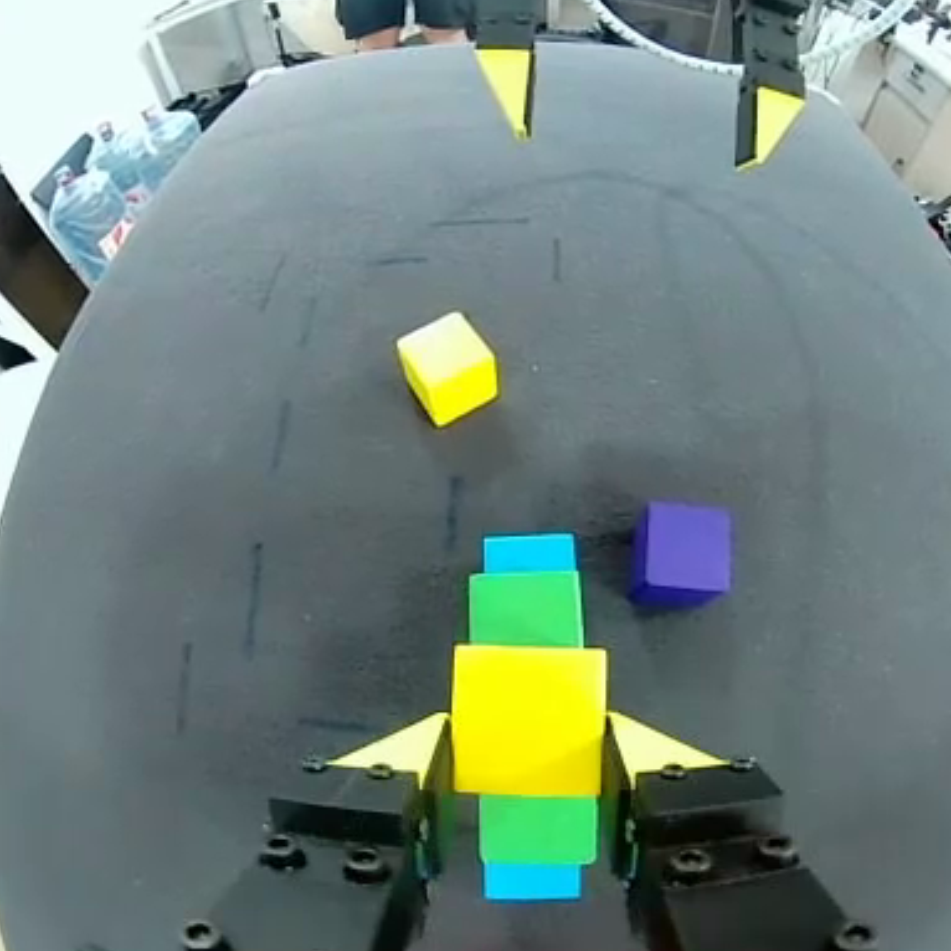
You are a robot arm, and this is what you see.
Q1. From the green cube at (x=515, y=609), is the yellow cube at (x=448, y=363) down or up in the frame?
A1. Up.

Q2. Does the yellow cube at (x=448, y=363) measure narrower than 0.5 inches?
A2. No.

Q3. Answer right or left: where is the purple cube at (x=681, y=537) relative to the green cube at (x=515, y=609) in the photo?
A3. Right.

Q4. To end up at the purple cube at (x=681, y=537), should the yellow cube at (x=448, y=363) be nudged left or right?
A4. Right.

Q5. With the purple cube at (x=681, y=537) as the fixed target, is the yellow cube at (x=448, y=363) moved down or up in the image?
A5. Down.

